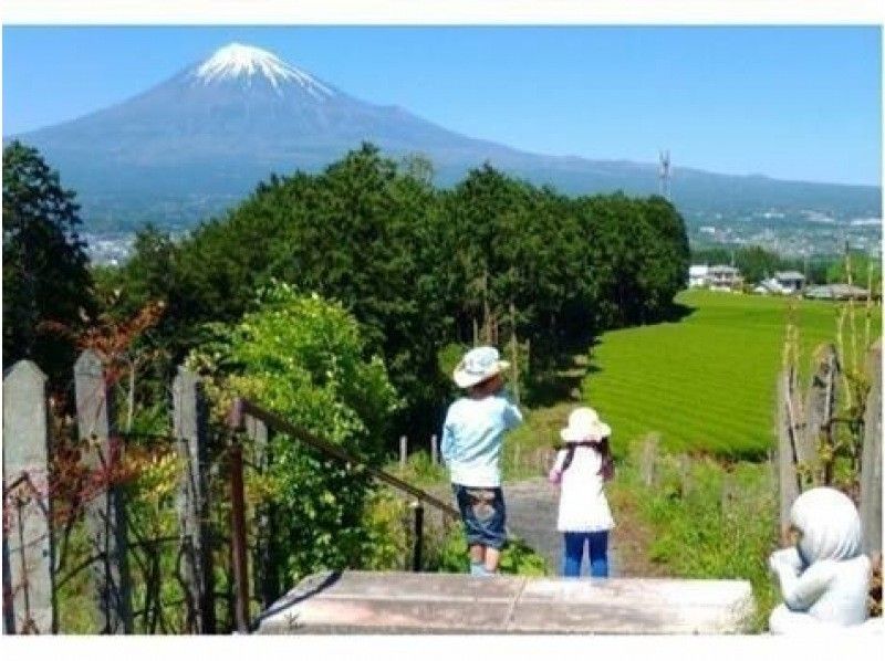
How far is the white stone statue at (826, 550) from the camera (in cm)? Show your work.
Edges: (819, 487), (819, 630)
Actual size ≈ 27.0 cm
Size in pixels = 630 - 487 = 143 px
Focal length ≈ 1460 px
Distance from the camera = focal length · actual size / size in pixels = 1460 · 27.0 / 143 = 275.7 cm
